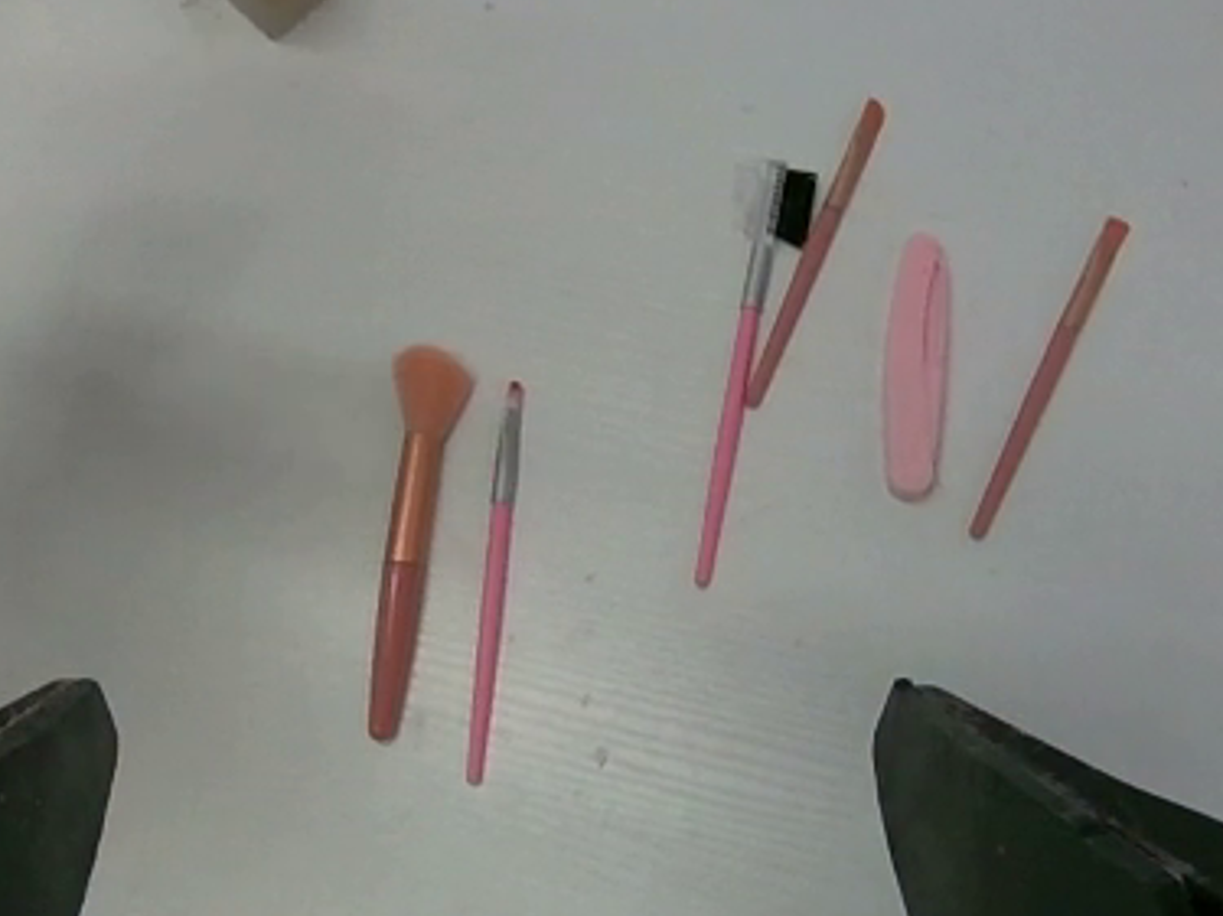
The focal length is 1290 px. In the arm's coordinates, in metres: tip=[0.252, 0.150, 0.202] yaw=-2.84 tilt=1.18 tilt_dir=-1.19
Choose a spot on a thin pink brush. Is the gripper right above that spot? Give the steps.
Thin pink brush: pixel (513, 402)
Spot straight below the gripper: (644, 843)
Gap right in the picture ~ -0.033 m
Gap up in the picture ~ 0.129 m
Picture right, in the arm's axes = (cos(yaw), sin(yaw)) = (cos(-2.84), sin(-2.84)) = (-0.955, -0.297)
Picture up, in the arm's axes = (-sin(yaw), cos(yaw)) = (0.297, -0.955)
Move = gap right * picture right + gap up * picture up = -0.033 * (-0.955, -0.297) + 0.129 * (0.297, -0.955) = (0.070, -0.113) m
Goal = tip + move = (0.252, 0.150) + (0.070, -0.113) = (0.322, 0.037) m
Distance to move = sqrt(0.070**2 + (-0.113)**2) = 0.133 m
Lined up (within 0.02 m)? 0.133 >= 0.02, so no
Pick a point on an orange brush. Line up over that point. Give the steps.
Orange brush: pixel (435, 389)
Spot straight below the gripper: (644, 843)
Gap right in the picture ~ -0.055 m
Gap up in the picture ~ 0.132 m
Picture right, in the arm's axes = (cos(yaw), sin(yaw)) = (cos(-2.84), sin(-2.84)) = (-0.955, -0.297)
Picture up, in the arm's axes = (-sin(yaw), cos(yaw)) = (0.297, -0.955)
Move = gap right * picture right + gap up * picture up = -0.055 * (-0.955, -0.297) + 0.132 * (0.297, -0.955) = (0.092, -0.110) m
Goal = tip + move = (0.252, 0.150) + (0.092, -0.110) = (0.344, 0.040) m
Distance to move = sqrt(0.092**2 + (-0.110)**2) = 0.143 m
Lined up before moving (within 0.02 m)? 0.143 >= 0.02, so no
